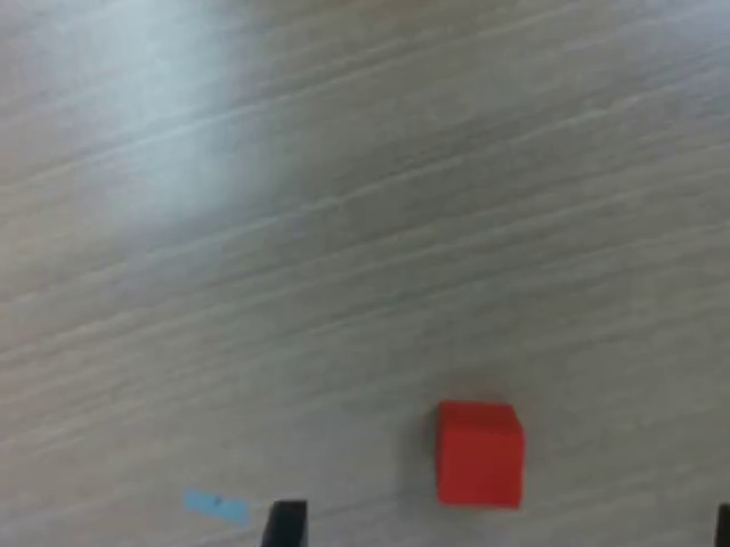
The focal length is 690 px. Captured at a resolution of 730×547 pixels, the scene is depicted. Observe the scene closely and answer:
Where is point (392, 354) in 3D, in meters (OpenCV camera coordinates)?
(0.010, 0.028, 0.241)

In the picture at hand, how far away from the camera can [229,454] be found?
24.9 cm

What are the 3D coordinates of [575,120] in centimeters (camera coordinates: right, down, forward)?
(6.8, -5.0, 22.6)

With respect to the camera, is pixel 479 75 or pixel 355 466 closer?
pixel 479 75

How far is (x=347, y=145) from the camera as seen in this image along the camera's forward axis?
0.232 metres

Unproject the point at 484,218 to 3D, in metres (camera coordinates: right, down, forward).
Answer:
(0.040, -0.019, 0.232)

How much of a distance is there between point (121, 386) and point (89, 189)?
0.070 m

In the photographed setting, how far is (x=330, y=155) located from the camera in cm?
23.3

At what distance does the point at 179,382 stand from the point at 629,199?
16.5 cm

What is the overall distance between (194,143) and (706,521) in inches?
8.55

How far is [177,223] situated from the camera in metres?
0.239

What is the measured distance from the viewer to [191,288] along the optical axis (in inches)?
9.52

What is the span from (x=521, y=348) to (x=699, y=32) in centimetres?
11.4

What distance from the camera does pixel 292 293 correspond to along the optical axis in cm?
24.0

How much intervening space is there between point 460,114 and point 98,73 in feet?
0.394

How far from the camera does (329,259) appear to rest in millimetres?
238

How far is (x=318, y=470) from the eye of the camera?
24.8 cm

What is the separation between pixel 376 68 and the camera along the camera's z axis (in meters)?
0.228

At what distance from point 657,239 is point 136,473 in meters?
0.197
